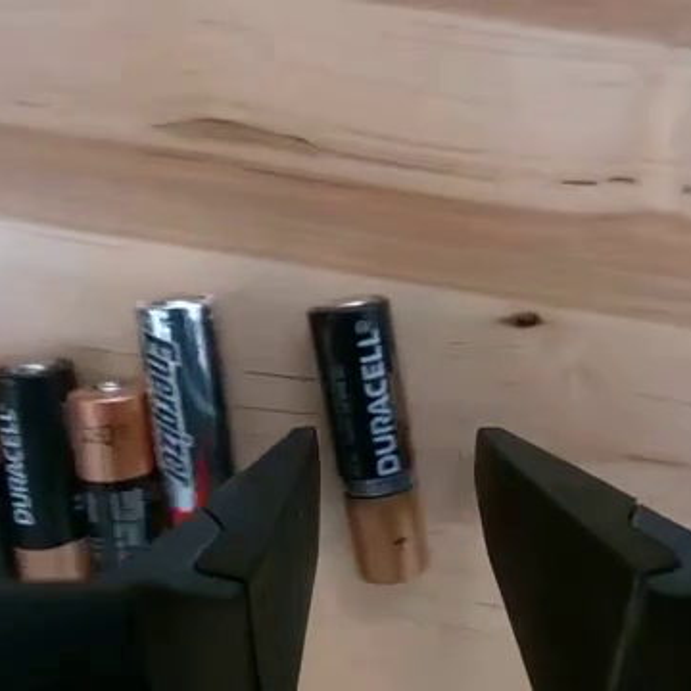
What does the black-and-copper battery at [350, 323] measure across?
13mm
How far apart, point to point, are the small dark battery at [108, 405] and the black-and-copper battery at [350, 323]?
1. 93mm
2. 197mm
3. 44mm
3
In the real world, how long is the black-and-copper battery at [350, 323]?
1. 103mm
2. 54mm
2
